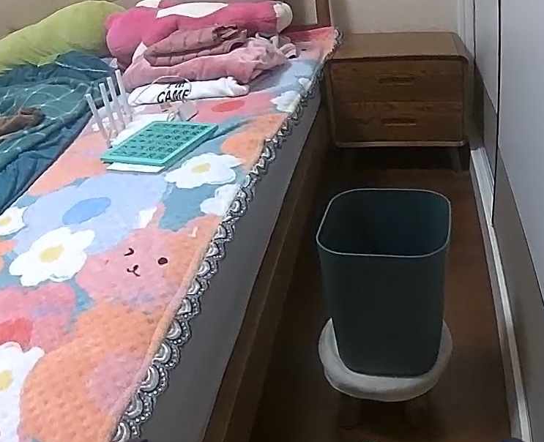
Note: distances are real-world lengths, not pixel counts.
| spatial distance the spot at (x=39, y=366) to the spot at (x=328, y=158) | 59.6 inches. |
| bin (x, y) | (x=383, y=279) |
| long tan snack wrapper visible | No. |
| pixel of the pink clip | Not in the image. |
